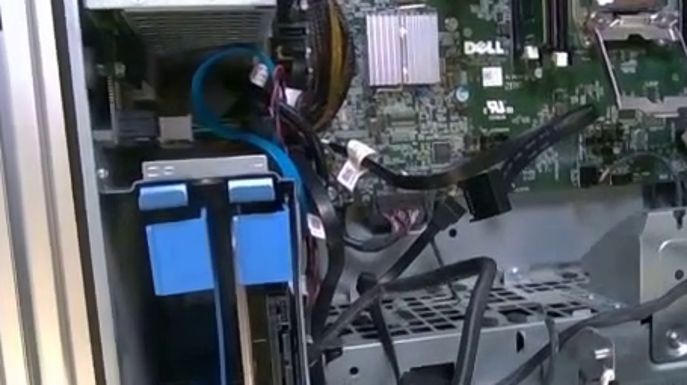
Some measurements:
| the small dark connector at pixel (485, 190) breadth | 1.4 centimetres. |
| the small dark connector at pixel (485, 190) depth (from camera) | 18.3 centimetres. |
